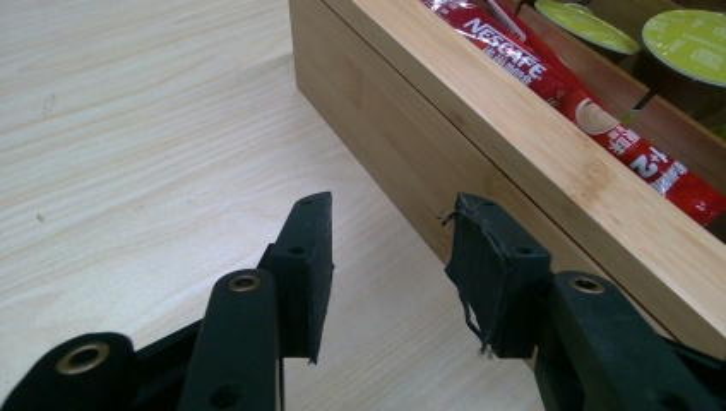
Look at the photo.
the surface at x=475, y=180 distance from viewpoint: 13 cm
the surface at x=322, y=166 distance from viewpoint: 21 cm
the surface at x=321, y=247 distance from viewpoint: 9 cm
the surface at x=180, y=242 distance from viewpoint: 18 cm
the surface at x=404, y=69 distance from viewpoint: 14 cm
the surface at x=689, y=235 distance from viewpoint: 10 cm
